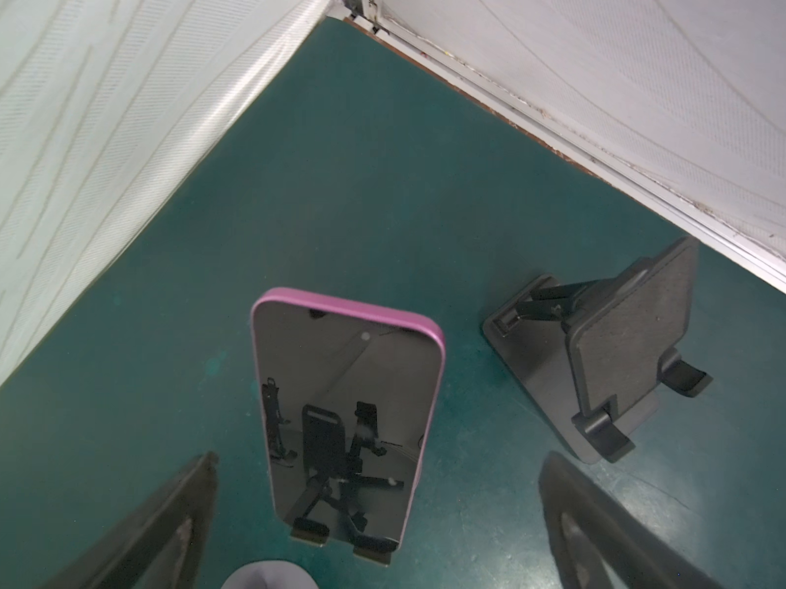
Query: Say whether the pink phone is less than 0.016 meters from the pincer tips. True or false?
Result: false
